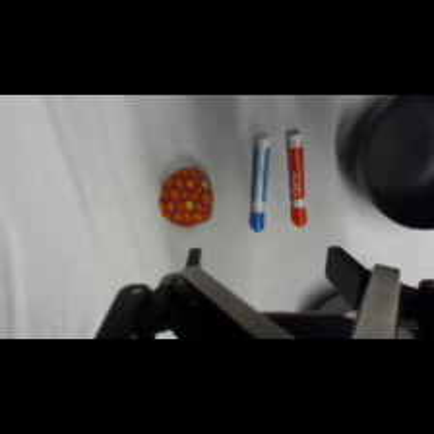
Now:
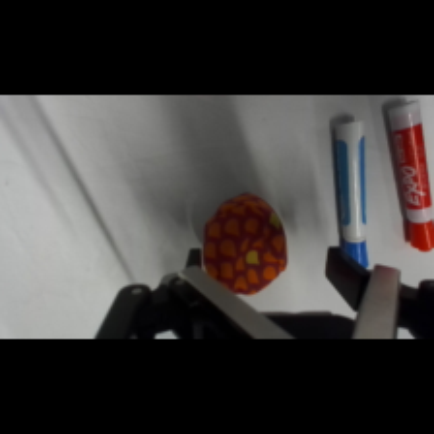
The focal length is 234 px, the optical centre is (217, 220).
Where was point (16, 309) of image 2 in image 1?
[26, 216]
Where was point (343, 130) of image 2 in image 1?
[258, 141]
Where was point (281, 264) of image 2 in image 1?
[206, 213]
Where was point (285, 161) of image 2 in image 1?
[223, 153]
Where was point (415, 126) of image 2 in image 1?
[299, 148]
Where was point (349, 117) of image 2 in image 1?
[265, 134]
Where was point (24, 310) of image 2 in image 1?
[32, 218]
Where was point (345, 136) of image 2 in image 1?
[259, 145]
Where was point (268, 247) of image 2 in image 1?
[199, 200]
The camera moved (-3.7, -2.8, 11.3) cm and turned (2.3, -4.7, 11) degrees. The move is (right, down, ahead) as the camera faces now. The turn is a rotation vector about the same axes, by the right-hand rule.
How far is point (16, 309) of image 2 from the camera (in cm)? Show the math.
In image 1: (26, 216)
Lens distortion: small
With the camera's turn undone = (26, 216) rotated by (-2.3, 4.7, -11) degrees = (59, 258)
Shift in y = 258 - 309 = -51 px
Pixels from centre = 258 - 220 = 38 px
Depth = (focal length * move down - pixels from centre * move ahead) / shift = (234 * (-2.8) - 38 * 11.3) / (-51) = (-655.2 - 429.4) / (-51) = -1084.6 / (-51) = 21.3 cm
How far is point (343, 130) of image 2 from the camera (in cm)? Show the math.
In image 1: (258, 141)
Lens distortion: small
With the camera's turn undone = (258, 141) rotated by (-2.3, 4.7, -11) degrees = (262, 142)
Shift in x = 262 - 343 = -81 px
Pixels from centre = 262 - 217 = 45 px
Depth = (focal length * move right - pixels from centre * move ahead) / shift = (234 * (-3.7) - 45 * 11.3) / (-81) = (-865.8 - 508.5) / (-81) = -1374.3 / (-81) = 17.0 cm
